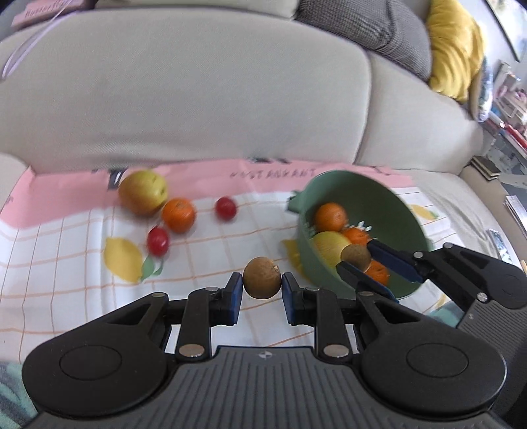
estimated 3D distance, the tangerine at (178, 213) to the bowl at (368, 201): 11 in.
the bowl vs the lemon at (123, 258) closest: The lemon.
